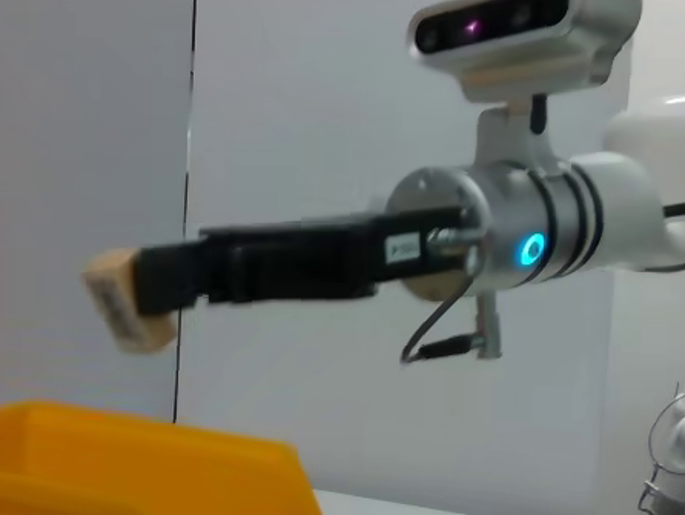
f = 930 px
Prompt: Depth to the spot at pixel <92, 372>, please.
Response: ~783 millimetres

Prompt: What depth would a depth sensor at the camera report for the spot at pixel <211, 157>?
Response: ~915 millimetres

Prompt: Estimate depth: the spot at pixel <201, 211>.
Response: ~917 millimetres

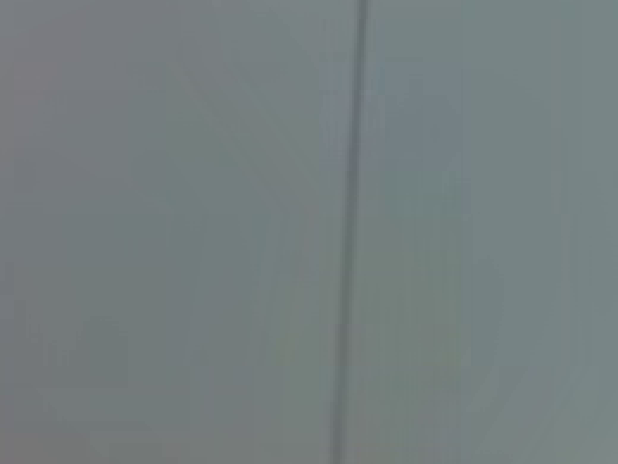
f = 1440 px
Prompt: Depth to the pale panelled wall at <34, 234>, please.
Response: ~425 millimetres

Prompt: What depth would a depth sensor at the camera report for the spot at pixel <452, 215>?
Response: ~595 millimetres

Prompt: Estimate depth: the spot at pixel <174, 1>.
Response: ~458 millimetres

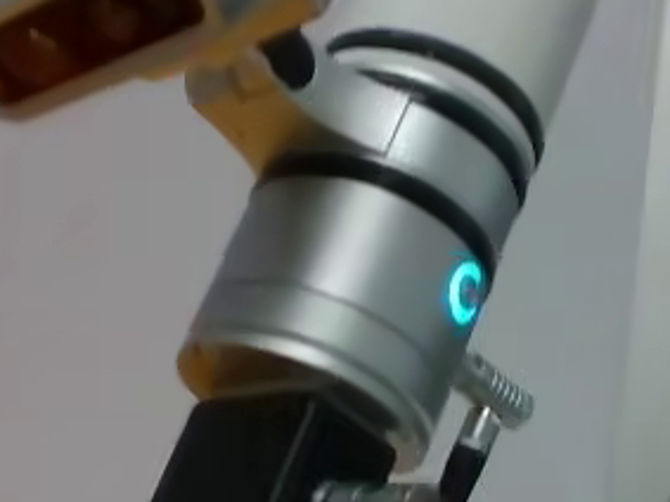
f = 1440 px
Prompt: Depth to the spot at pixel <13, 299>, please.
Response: ~850 millimetres

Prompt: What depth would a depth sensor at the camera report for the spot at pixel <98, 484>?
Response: ~843 millimetres

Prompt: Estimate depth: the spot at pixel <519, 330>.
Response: ~801 millimetres

